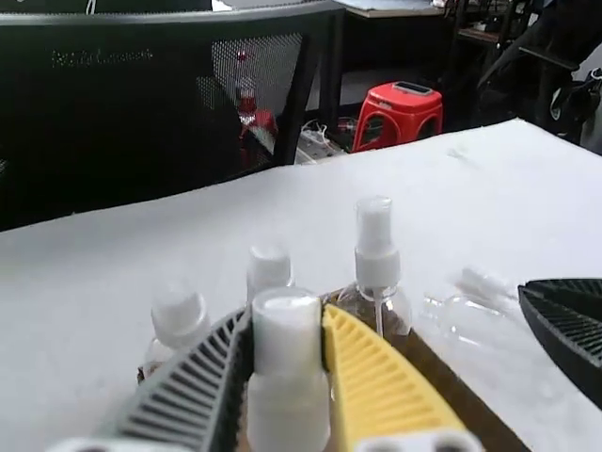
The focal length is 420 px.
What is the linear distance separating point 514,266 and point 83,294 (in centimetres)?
38.6

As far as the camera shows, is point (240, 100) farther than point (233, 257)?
Yes

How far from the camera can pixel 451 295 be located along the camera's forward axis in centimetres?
36.0

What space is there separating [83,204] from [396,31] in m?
2.123

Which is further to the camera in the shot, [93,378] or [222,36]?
[222,36]

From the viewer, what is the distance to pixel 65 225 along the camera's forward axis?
1.502ft

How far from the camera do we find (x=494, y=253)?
39.9cm

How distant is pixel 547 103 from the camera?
1.475 m

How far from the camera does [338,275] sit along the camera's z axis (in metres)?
0.385

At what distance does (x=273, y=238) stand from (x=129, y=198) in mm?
312

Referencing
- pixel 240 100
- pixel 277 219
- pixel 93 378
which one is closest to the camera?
pixel 93 378

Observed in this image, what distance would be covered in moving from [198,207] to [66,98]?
21.8 centimetres

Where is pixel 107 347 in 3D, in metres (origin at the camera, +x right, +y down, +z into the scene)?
(-0.148, 0.092, 0.329)

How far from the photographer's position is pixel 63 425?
281 millimetres

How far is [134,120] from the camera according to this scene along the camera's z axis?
575 millimetres

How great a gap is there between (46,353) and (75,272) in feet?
0.304

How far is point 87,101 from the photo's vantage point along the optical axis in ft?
1.732

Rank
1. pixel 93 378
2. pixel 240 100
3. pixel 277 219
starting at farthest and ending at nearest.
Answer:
pixel 240 100 → pixel 277 219 → pixel 93 378

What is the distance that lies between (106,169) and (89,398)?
0.380 m

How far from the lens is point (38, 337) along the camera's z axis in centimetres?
33.9

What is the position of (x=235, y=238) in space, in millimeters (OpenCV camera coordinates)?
(-65, 11, 431)

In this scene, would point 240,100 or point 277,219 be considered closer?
point 277,219

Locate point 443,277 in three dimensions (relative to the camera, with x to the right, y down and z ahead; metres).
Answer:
(0.128, 0.043, 0.378)
